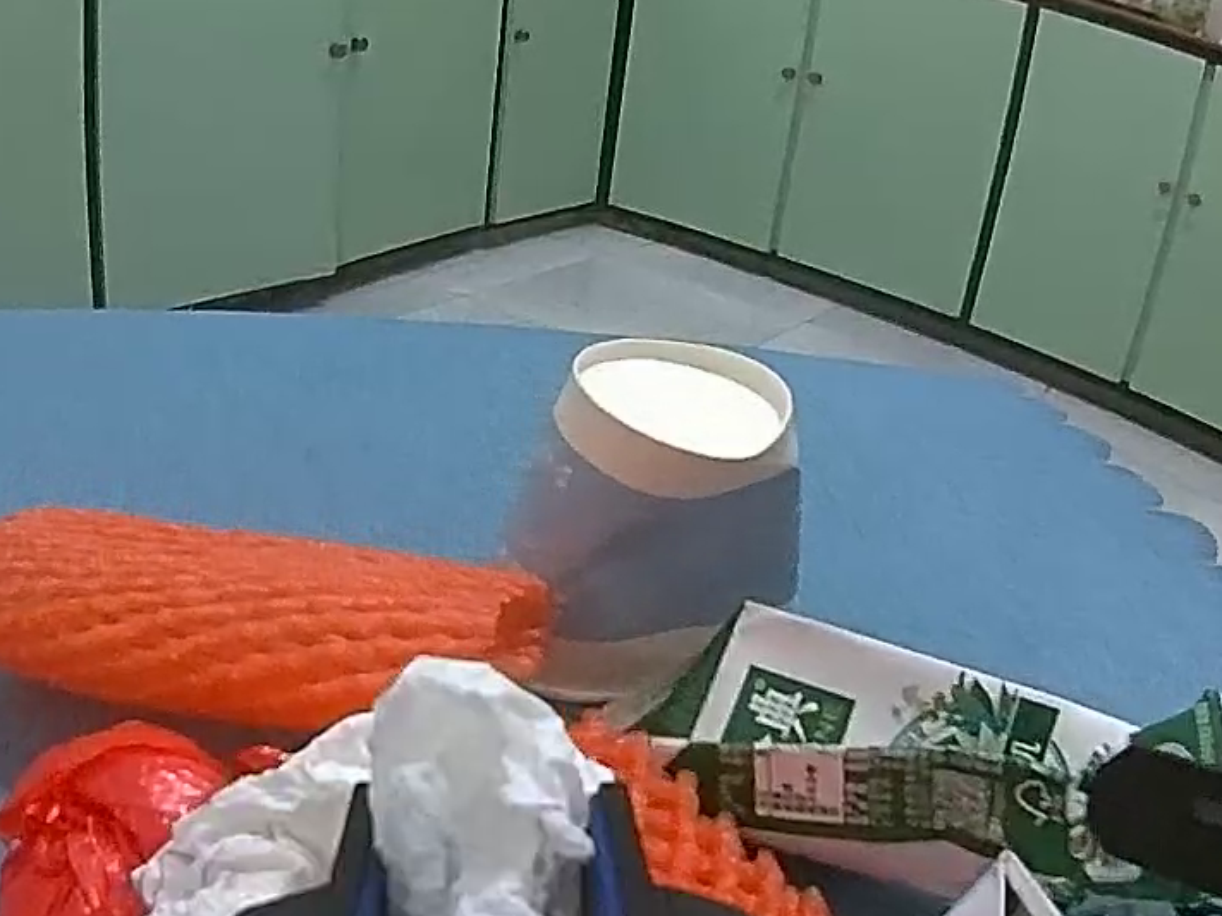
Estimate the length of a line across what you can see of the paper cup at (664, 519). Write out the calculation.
Actual span: about 6.3 cm
Endpoints: (511, 519), (798, 519)
Apparent span = 798 - 511 = 287 px
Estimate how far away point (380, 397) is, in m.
0.37
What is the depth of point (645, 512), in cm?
21.2
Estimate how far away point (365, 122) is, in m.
1.78
